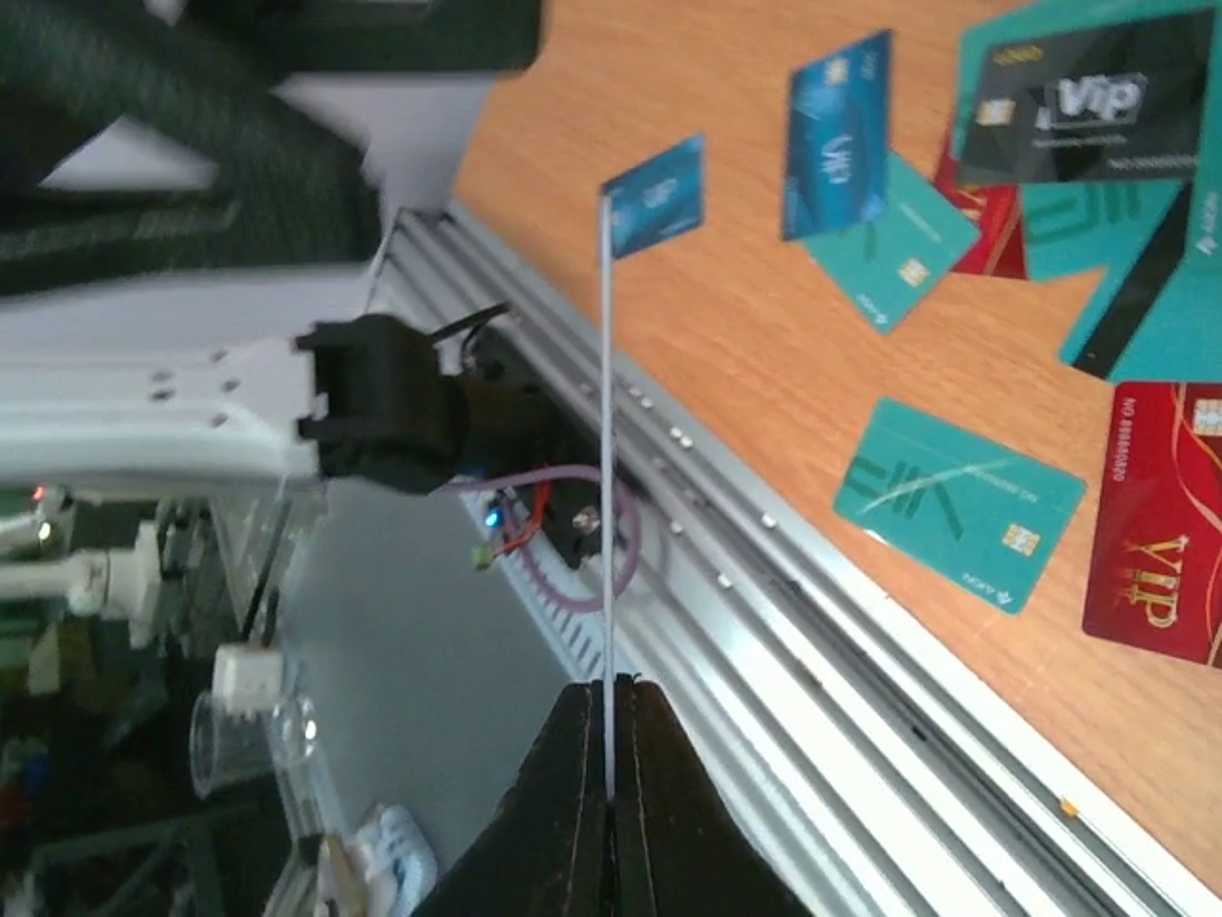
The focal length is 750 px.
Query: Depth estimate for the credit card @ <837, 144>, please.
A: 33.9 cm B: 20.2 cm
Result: A: 33.9 cm
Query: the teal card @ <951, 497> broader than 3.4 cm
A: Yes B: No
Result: A: Yes
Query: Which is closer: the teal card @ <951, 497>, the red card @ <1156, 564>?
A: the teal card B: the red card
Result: B: the red card
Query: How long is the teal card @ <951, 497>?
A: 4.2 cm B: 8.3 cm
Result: B: 8.3 cm
